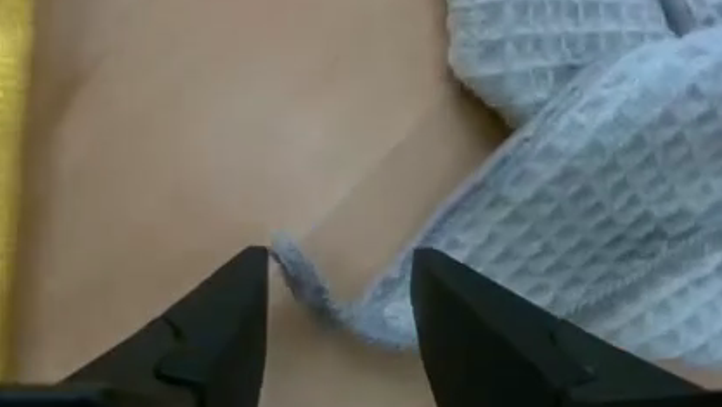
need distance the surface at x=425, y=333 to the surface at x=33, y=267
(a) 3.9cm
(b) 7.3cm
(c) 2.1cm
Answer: b
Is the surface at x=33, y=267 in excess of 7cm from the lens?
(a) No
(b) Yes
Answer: b
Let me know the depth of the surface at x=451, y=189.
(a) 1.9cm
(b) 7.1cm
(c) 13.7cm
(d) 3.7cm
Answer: c
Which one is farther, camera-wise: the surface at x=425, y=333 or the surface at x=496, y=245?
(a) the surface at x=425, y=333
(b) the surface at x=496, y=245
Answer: b
